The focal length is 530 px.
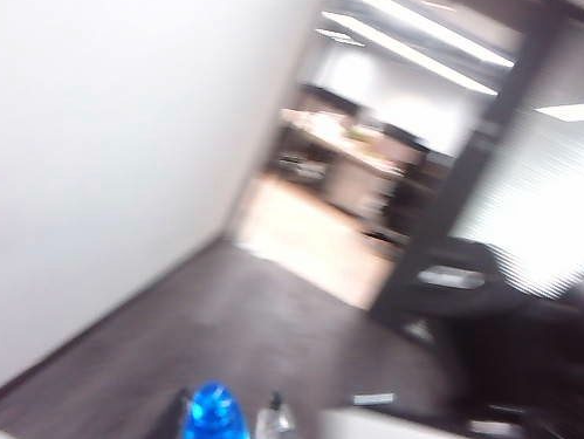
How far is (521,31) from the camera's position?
2010 millimetres

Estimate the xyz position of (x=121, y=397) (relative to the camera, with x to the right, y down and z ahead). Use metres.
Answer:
(-0.435, 0.452, 1.367)

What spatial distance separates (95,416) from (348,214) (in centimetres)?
177.7

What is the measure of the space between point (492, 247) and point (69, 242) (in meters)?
0.991

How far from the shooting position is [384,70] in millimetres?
2397

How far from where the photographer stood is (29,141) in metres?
0.845

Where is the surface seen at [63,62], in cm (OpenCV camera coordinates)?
(-35.9, -24.7, 82.3)

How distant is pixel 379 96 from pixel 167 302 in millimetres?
1322

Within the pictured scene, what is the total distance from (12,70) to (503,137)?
180.6cm

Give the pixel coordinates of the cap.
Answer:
(215, 433)

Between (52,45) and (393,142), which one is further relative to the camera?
(393,142)

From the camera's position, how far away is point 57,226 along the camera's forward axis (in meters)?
1.038

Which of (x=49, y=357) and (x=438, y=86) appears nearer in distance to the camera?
(x=49, y=357)

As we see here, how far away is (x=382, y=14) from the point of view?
224.1 cm

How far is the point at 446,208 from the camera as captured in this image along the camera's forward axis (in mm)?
2176

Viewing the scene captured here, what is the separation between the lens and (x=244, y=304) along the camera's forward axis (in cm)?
209.8

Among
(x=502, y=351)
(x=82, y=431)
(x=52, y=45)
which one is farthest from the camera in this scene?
(x=82, y=431)

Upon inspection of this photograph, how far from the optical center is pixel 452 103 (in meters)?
2.285
